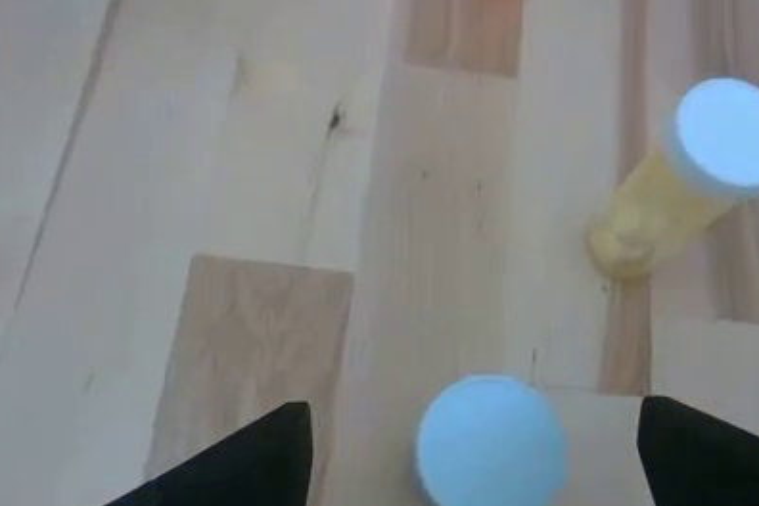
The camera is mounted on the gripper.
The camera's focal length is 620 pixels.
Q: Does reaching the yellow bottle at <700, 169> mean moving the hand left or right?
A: Right.
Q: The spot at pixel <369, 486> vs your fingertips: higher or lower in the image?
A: Lower.
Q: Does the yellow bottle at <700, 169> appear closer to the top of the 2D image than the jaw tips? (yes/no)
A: Yes.
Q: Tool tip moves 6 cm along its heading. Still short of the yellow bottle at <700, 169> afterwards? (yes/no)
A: No.
